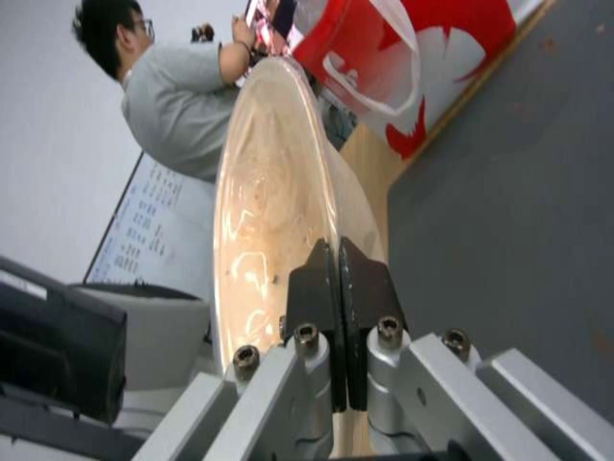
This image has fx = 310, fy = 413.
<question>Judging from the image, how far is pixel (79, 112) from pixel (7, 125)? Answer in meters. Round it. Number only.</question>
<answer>0.48</answer>
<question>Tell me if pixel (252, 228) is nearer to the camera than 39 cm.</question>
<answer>yes</answer>
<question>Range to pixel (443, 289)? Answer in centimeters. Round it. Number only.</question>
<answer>40</answer>
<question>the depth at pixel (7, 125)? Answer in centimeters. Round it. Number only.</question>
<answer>237</answer>
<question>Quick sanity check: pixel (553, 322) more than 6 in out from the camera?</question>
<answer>yes</answer>
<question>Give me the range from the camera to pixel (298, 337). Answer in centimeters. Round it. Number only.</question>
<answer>9</answer>
